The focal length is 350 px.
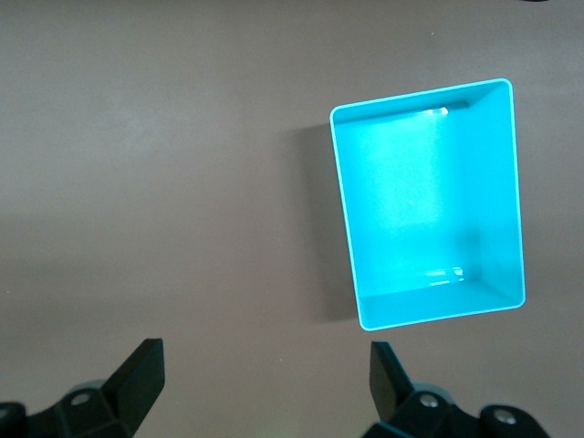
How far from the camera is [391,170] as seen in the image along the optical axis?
0.583m

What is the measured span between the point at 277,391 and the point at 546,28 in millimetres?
753

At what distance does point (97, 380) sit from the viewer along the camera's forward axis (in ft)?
2.084

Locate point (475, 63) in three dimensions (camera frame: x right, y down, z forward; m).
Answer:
(0.288, -0.250, 0.556)

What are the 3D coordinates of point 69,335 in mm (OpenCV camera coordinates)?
(-409, 210, 638)

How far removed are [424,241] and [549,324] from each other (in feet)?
0.902

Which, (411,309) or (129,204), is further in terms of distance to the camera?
(129,204)

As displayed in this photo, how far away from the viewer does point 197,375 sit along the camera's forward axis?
64.7cm

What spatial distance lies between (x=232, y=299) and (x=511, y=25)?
63.7 centimetres

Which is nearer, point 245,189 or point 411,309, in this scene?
point 411,309

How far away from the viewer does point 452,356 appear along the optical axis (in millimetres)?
633

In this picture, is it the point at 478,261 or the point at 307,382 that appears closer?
the point at 478,261

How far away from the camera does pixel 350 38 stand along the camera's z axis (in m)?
0.553

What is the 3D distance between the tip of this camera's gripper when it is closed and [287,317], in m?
0.476

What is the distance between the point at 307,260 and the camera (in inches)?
24.01

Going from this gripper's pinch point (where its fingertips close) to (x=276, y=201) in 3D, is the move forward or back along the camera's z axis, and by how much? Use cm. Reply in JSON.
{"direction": "forward", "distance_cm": 43.1}

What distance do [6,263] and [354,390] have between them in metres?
0.663

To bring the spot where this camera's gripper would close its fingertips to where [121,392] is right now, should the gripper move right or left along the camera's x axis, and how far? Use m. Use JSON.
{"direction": "left", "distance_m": 0.045}

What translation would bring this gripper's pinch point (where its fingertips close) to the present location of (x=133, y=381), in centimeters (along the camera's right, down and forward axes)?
(-4.5, -0.4, -4.2)

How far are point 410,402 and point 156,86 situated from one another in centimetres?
59.6

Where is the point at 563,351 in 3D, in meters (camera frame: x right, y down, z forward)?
(0.483, 0.236, 0.628)

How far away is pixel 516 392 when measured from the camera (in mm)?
642

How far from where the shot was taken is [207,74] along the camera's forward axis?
1.853 ft

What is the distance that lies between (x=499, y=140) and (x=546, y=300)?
31.5cm

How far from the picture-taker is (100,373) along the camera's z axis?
2.130 feet
